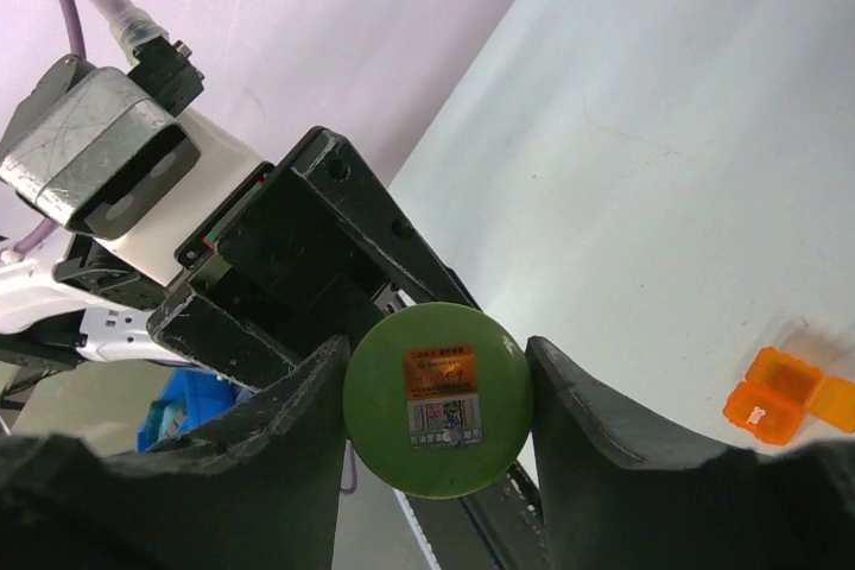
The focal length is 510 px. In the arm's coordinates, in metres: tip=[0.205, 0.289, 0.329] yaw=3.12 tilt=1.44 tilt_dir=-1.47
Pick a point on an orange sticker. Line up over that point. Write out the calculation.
Orange sticker: at (441, 377)
Where the gripper would land: (748, 472)
Offset right in the image ≈ 0.011 m (as if seen from straight overhead; perspective puts the point's pixel left of the landing spot)
Offset up in the image ≈ -0.015 m (as if seen from straight overhead; perspective puts the point's pixel above the landing spot)
Image right, in the arm's axes = (cos(yaw), sin(yaw)) = (cos(3.12), sin(3.12)) = (-1.000, 0.022)
Image up, in the arm's axes = (-sin(yaw), cos(yaw)) = (-0.022, -1.000)
Move = offset right × image right + offset up × image up = 0.011 × (-1.000, 0.022) + (-0.015) × (-0.022, -1.000) = (-0.011, 0.015) m
New position = tip + move = (0.205, 0.289) + (-0.011, 0.015) = (0.194, 0.304) m
Distance to move = √((-0.011)² + 0.015²) = 0.019 m
Already lined up (within 0.02 m)? 0.019 < 0.02, so yes
